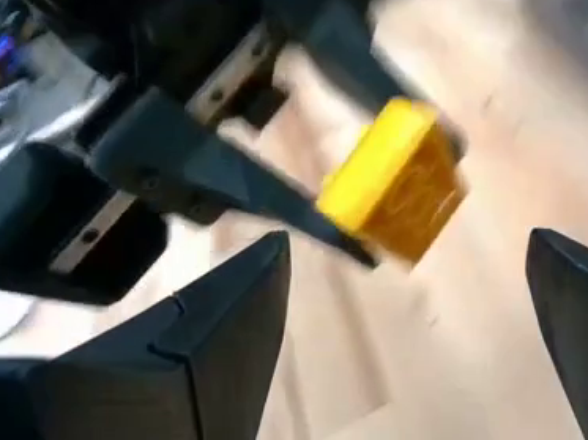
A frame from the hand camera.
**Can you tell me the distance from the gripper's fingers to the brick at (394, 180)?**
16mm

